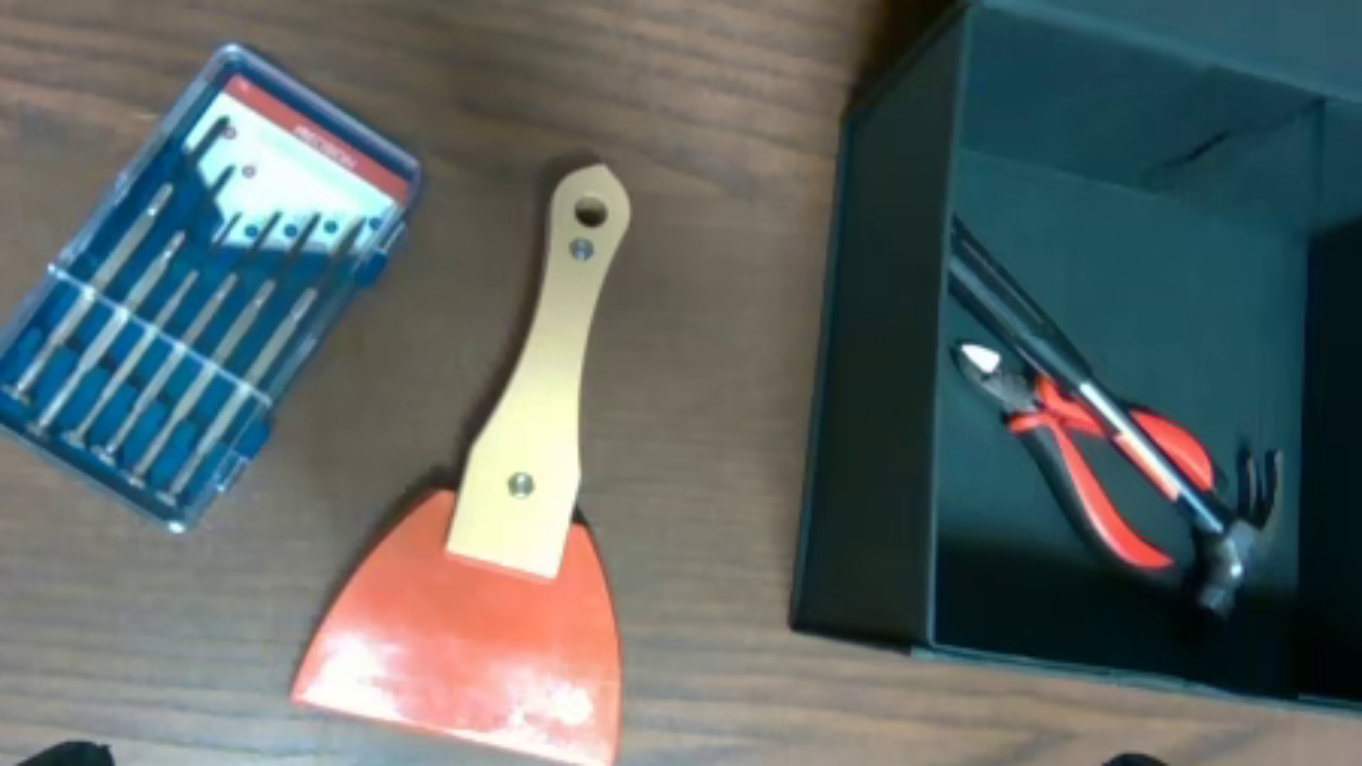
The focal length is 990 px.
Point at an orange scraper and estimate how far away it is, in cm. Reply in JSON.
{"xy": [467, 637], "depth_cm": 28.7}
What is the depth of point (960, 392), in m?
0.339
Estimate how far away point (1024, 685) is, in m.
0.334
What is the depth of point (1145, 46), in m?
0.277
